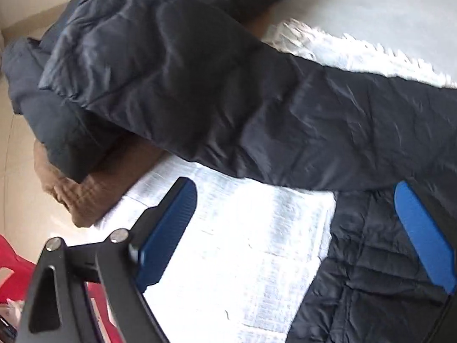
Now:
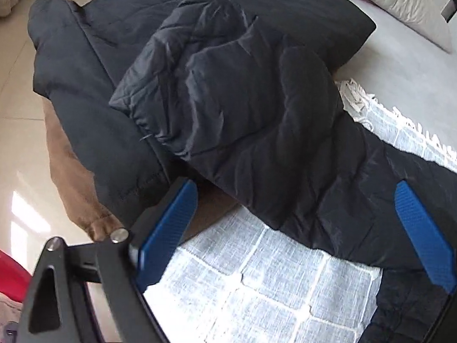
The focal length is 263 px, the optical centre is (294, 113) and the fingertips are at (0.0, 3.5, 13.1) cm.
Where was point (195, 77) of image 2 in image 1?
[88, 49]
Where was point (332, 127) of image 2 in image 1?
[238, 58]
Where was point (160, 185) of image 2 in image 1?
[82, 136]
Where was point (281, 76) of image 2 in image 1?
[160, 27]
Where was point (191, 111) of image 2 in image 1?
[88, 73]
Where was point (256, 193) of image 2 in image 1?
[151, 125]
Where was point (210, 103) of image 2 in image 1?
[99, 63]
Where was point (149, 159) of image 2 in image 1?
[71, 118]
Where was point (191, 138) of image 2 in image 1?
[89, 92]
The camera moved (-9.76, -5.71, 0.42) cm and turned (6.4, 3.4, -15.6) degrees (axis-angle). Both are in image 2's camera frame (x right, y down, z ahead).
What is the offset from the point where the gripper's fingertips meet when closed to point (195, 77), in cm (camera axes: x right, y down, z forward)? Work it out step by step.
Match in image 1: (88, 49)
Lens distortion: too large to triangulate
Depth ≈ 16.1 cm
Right of the camera ≈ -6.4 cm
Down from the camera ≈ -2.3 cm
From the fingertips = (right, down, depth) - fingertips = (-6.4, -2.3, 16.1) - (0.0, 3.5, 13.1) = (-6.4, -5.8, 3.0) cm
Between the fingers? no
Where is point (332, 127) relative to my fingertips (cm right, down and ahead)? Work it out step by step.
Match in image 1: (238, 58)
Lens distortion: small
Without the rotation = (238, 58) rotated by (-6.4, -3.4, 15.6) degrees = (236, 72)
Disparity in x = 236 - 332 = -96 px
Pixels from centre = 236 - 294 = -58 px
Depth = (focal length * move right - pixels from centre * move ahead) / disparity = (263 * (-9.76) - (-58) * 0.42) / (-96) = (-2566.88 - (-24.36)) / (-96) = -2542.52 / (-96) = 26.5 cm
Right of the camera = (x - centre x) * depth / focal length = (332 - 294) * 26.5 / 263 = 3.8 cm
Down from the camera = (y - centre y) * depth / focal length = (127 - 113) * 26.5 / 263 = 1.4 cm
From the fingertips = (right, down, depth) - fingertips = (3.8, 1.4, 26.5) - (0.0, 3.5, 13.1) = (3.8, -2.1, 13.4) cm
Between the fingers? no
